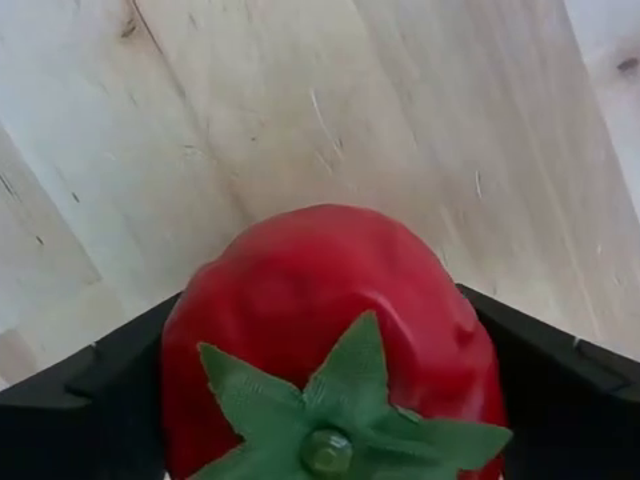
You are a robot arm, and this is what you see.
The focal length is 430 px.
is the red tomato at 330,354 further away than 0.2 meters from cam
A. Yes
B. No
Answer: B. No
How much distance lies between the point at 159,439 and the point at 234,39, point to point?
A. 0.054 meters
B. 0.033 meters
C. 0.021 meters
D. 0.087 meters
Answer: D. 0.087 meters
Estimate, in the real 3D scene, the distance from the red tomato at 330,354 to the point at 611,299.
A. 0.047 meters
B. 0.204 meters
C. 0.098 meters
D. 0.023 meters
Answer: C. 0.098 meters
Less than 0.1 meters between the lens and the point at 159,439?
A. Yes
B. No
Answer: A. Yes
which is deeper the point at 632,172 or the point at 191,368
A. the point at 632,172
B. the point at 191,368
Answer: A. the point at 632,172
